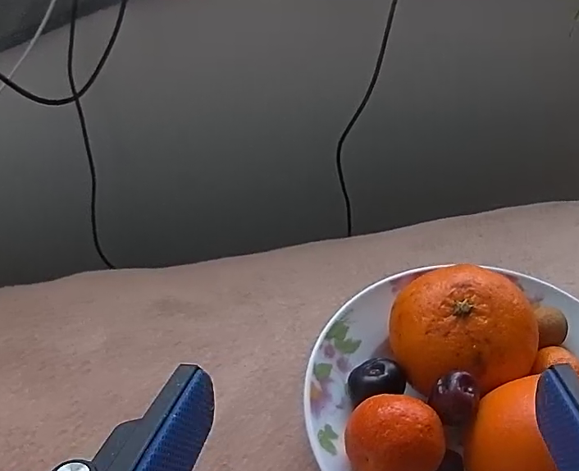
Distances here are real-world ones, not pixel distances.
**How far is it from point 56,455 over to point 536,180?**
56.9 cm

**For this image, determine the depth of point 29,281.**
46.6 cm

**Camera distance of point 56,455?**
21.9 cm

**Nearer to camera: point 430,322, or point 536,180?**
point 430,322

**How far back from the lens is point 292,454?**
22.6 cm

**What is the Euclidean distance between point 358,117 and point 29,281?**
36.5 cm

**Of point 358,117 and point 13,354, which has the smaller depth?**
point 13,354

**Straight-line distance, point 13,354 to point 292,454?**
17.7 cm

